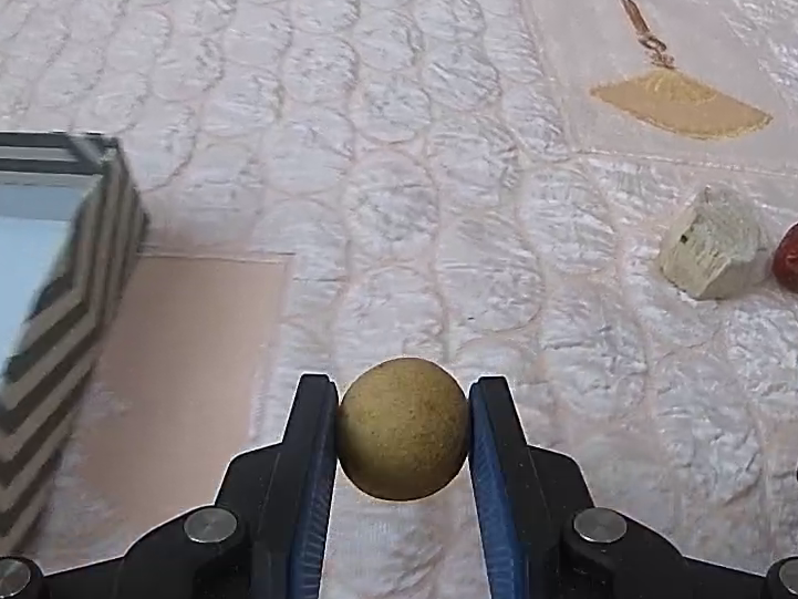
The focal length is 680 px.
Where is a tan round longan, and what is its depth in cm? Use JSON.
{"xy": [403, 429], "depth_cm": 10.6}
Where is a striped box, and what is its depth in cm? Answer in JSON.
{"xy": [76, 268], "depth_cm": 15.4}
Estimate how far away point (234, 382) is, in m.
0.167
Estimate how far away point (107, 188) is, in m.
0.168
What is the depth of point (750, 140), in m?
0.233
